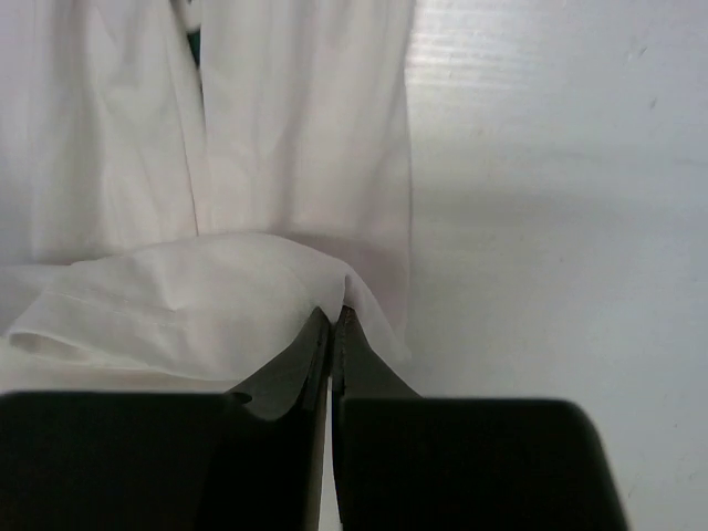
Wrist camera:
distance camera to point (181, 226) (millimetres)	224
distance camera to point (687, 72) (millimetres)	187
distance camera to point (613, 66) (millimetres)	189
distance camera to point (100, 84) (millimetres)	210
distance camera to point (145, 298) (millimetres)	192
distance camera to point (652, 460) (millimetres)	246
